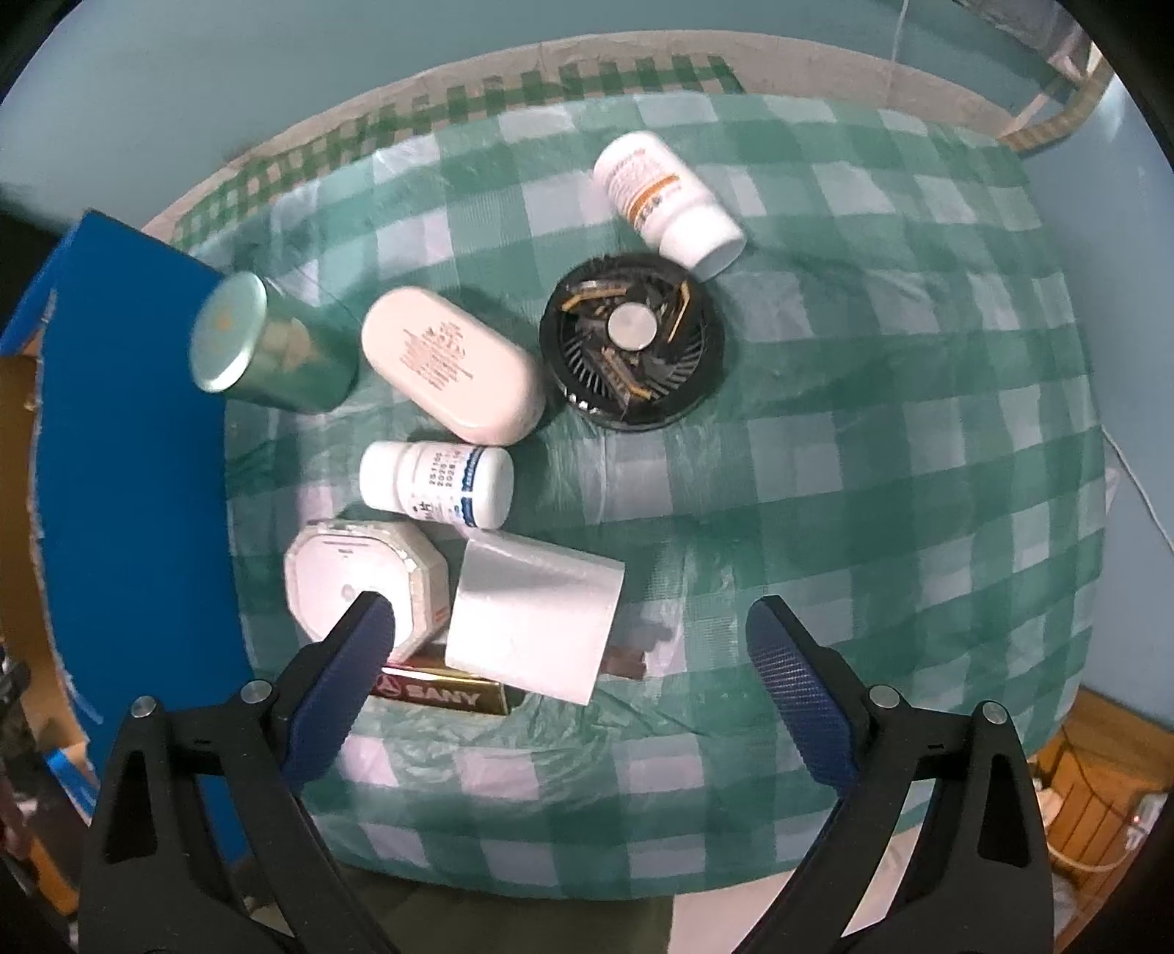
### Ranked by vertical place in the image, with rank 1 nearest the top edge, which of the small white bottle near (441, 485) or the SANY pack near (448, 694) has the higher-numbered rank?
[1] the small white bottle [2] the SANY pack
[2]

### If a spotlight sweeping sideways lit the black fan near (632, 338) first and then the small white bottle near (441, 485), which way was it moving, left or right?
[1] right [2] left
[2]

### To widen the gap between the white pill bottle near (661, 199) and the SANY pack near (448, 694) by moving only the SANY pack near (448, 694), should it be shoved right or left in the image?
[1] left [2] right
[1]

